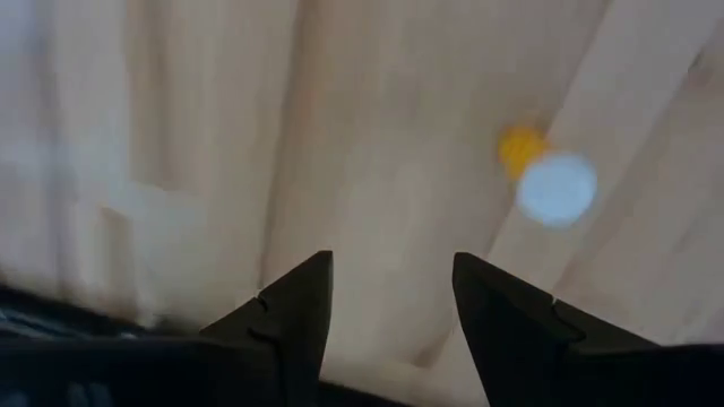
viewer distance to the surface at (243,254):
24.5 centimetres
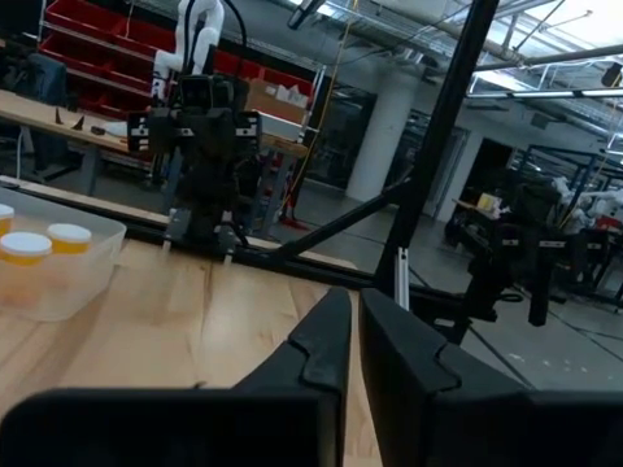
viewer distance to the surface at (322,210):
502.7 centimetres
